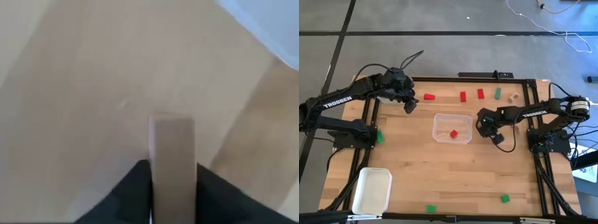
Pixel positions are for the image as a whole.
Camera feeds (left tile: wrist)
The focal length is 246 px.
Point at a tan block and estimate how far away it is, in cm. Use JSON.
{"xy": [172, 178], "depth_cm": 8.2}
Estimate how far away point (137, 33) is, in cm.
9.8
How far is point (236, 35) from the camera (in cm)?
10.7
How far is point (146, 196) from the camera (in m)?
0.080
